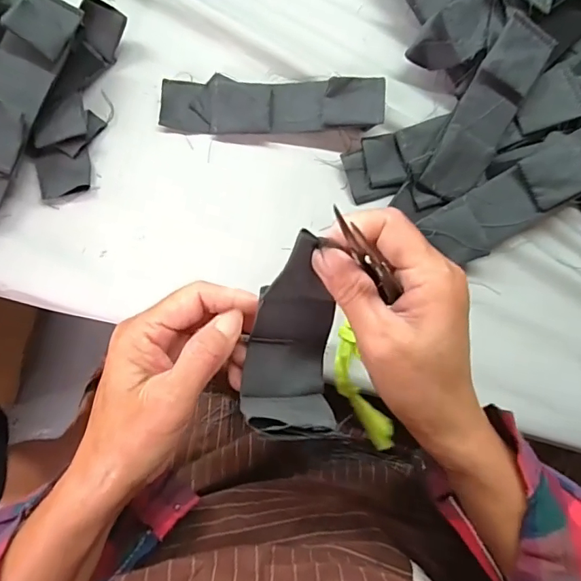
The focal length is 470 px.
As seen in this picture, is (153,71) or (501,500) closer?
(501,500)

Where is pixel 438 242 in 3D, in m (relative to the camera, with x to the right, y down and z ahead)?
(0.120, -0.040, 0.380)

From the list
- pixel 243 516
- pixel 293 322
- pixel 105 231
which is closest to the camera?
pixel 293 322

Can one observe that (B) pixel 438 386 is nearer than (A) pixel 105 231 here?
Yes

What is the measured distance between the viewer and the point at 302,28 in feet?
1.41

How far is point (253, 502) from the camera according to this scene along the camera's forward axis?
1.198 ft

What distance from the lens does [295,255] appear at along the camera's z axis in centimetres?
23.0

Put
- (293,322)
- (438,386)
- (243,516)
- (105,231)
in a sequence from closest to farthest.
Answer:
(438,386) → (293,322) → (243,516) → (105,231)

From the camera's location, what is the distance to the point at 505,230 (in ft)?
1.23

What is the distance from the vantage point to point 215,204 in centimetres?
41.1

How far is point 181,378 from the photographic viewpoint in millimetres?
230

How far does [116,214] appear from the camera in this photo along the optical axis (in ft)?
1.34

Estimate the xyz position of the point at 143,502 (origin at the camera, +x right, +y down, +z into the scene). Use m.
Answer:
(-0.110, 0.157, 0.365)

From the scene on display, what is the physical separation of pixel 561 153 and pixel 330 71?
207 mm

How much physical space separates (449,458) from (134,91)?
1.287 ft

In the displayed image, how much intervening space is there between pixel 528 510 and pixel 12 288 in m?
0.40

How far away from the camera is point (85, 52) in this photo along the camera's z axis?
41.2 centimetres

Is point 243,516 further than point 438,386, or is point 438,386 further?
point 243,516

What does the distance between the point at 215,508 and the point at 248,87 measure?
0.34 m

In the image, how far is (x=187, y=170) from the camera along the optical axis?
0.41 meters

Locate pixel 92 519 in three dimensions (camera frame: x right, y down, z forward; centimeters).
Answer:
(-9.9, 11.4, 24.5)

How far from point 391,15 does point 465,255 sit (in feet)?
0.80

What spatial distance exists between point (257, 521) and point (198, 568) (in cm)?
10.9
